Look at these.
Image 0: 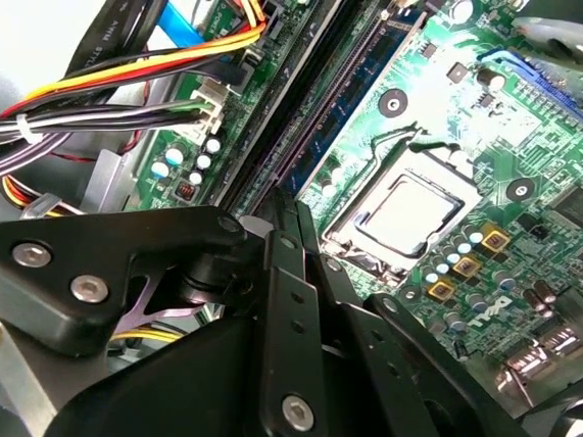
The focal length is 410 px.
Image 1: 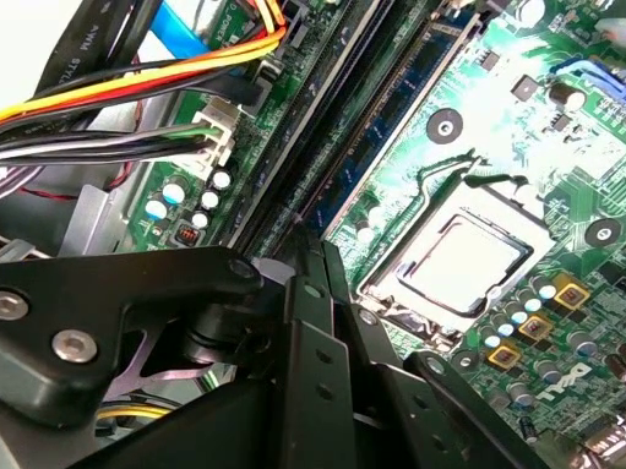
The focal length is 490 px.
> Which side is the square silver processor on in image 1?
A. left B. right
B
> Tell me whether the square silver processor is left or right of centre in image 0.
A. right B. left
A
